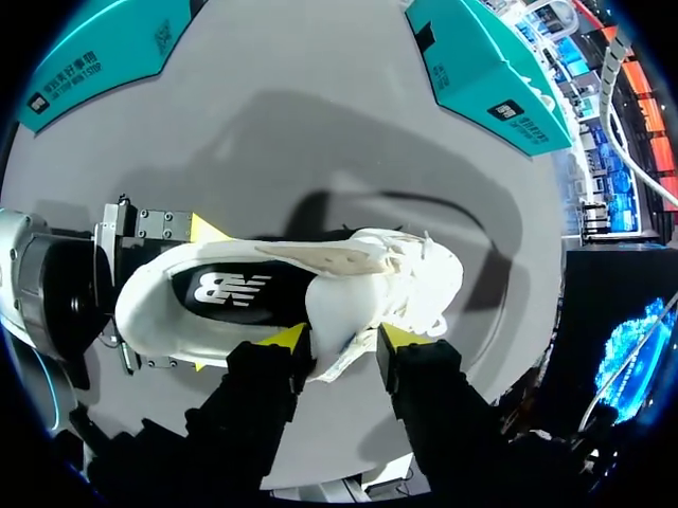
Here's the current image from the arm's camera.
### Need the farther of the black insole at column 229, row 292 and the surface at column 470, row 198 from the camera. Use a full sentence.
Checking the black insole at column 229, row 292 against the surface at column 470, row 198, the farther from the camera turns out to be the surface at column 470, row 198.

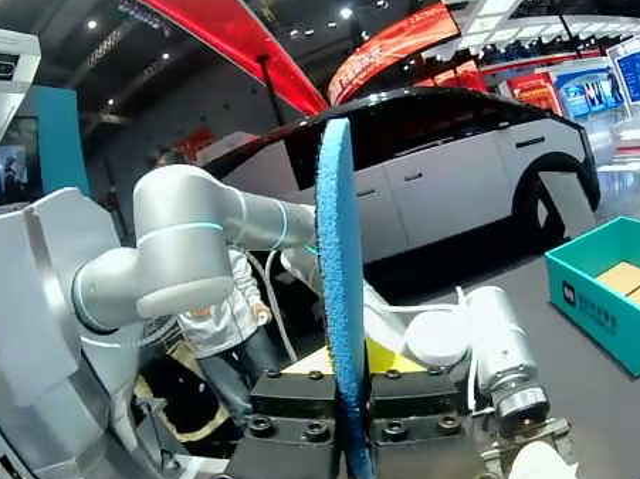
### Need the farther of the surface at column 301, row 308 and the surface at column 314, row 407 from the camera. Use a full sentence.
Checking the surface at column 301, row 308 against the surface at column 314, row 407, the farther from the camera turns out to be the surface at column 301, row 308.

